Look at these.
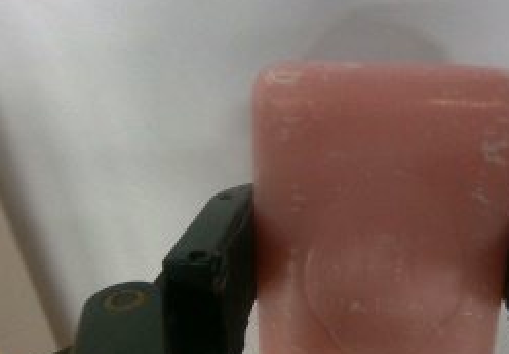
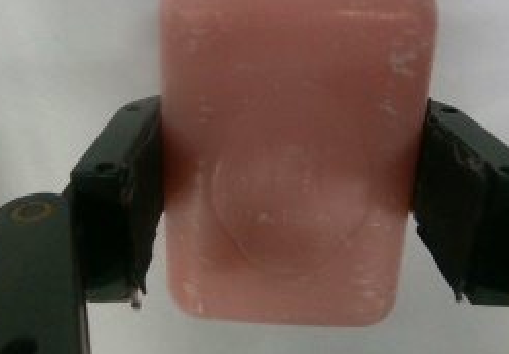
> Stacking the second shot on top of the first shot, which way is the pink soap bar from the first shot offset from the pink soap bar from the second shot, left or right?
right
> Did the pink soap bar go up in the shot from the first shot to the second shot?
yes
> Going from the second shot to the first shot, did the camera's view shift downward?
no
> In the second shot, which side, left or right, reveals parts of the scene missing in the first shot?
right
